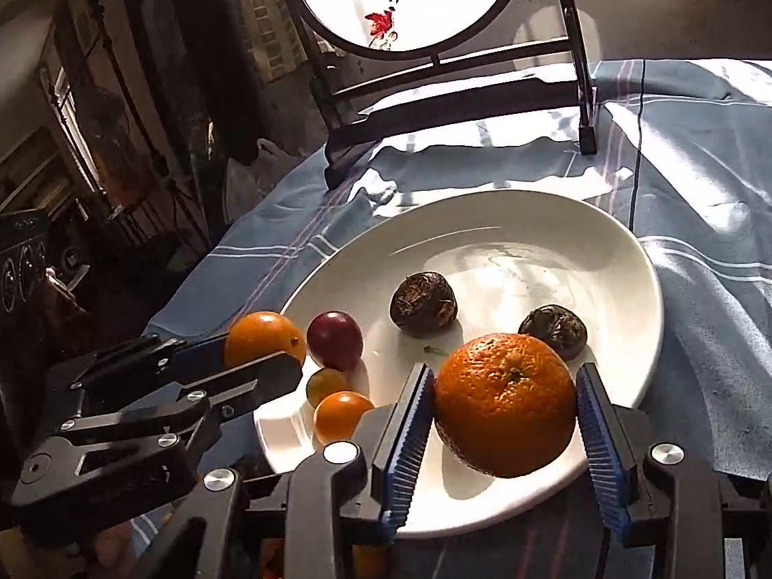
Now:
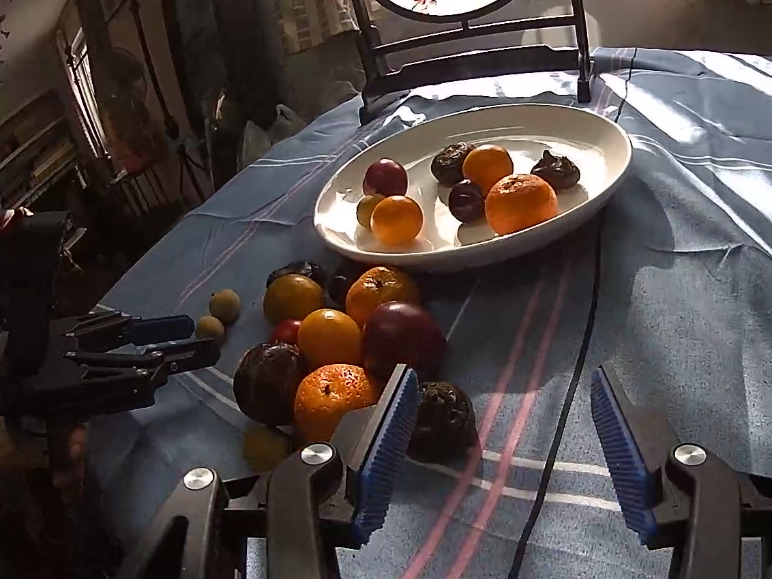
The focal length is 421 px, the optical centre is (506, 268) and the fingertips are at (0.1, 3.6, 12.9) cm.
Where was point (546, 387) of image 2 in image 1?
out of view
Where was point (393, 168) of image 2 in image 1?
[340, 324]
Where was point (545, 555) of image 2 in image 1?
out of view
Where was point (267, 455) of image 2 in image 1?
out of view
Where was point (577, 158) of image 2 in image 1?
[583, 300]
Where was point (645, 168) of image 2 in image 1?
[677, 313]
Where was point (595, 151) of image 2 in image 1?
[607, 283]
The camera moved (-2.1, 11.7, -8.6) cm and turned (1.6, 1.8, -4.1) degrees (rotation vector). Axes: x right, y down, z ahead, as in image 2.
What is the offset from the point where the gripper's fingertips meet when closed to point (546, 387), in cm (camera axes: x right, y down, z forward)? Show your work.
Match in image 1: out of view, so can't triangulate
Depth by eye ≈ 18.7 cm
Right of the camera = (x - centre x) * depth / focal length = (546 - 506) * 18.7 / 421 = 1.8 cm
Down from the camera = (y - centre y) * depth / focal length = (387 - 268) * 18.7 / 421 = 5.3 cm
From the fingertips = (right, down, depth) - fingertips = (1.8, 5.3, 18.7) - (0.1, 3.6, 12.9) = (1.7, 1.7, 5.8) cm
If I closed now, would that point be between the fingertips? no
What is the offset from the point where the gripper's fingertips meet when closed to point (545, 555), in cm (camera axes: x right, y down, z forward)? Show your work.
Match in image 1: out of view, so can't triangulate
Depth by eye ≈ 11.8 cm
Right of the camera ≈ 1.3 cm
Down from the camera ≈ 9.7 cm
From the fingertips = (right, down, depth) - fingertips = (1.3, 9.7, 11.8) - (0.1, 3.6, 12.9) = (1.2, 6.1, -1.1) cm
If I closed now, would that point be between the fingertips? no
